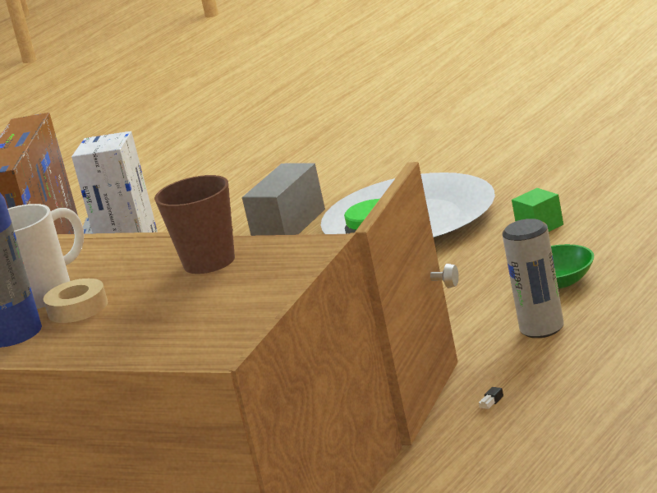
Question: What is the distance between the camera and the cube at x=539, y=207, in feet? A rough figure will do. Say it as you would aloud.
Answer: eight feet

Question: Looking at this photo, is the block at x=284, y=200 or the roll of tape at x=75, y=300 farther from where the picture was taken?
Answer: the block

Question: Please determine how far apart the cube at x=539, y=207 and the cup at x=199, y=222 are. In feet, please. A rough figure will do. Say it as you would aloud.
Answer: two feet

